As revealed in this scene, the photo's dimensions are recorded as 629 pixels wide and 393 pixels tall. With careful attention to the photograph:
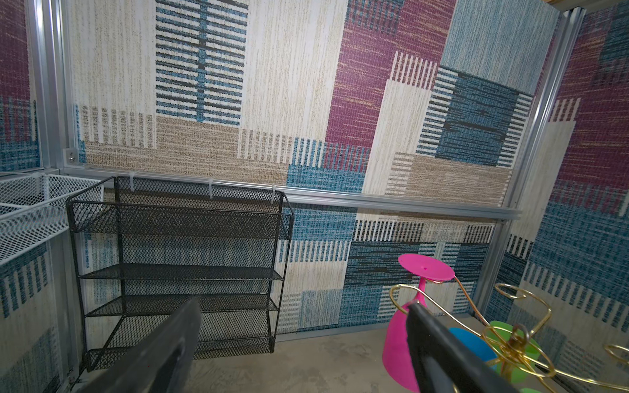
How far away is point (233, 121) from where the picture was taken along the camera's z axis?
0.473 metres

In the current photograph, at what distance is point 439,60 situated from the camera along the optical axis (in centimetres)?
56.0

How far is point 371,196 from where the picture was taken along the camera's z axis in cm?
56.1

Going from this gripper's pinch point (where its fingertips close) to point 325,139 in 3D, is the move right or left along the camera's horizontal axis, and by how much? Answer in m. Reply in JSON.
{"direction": "right", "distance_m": 0.058}

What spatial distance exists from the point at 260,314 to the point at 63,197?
17.23 inches

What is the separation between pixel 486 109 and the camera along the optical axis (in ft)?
2.108

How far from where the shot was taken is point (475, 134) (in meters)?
0.656

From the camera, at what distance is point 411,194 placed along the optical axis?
0.652 meters

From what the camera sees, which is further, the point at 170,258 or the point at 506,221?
the point at 506,221

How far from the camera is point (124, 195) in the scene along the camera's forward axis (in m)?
0.424

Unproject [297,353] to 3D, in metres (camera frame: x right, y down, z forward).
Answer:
(-0.010, 0.388, 0.559)

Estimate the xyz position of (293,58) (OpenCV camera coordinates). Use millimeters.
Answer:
(-18, -263, 470)

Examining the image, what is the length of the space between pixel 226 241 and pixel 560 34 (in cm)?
109.1

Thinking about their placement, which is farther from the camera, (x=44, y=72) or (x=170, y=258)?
(x=170, y=258)

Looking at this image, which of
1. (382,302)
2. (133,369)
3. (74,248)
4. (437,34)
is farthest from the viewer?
(382,302)

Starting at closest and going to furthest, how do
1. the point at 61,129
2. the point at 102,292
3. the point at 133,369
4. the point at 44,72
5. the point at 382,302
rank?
the point at 133,369 → the point at 44,72 → the point at 61,129 → the point at 102,292 → the point at 382,302

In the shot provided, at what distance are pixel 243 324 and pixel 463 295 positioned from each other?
0.796 metres

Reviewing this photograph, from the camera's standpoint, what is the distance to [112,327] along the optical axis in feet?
1.560

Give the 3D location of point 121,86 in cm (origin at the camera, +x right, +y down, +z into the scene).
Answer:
(-33.6, -18.1, 41.1)

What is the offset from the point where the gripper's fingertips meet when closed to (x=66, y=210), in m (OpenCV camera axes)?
(-0.331, -0.024, 0.216)

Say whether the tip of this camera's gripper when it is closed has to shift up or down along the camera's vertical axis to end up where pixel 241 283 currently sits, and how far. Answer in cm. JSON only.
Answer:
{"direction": "down", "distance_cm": 16.5}

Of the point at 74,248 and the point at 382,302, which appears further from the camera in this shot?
the point at 382,302

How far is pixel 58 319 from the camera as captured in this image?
17.53 inches

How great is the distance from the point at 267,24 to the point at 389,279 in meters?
0.731

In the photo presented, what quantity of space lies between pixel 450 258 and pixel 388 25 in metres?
0.709

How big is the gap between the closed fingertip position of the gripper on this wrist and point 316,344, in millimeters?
605

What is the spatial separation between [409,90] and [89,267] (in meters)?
0.820
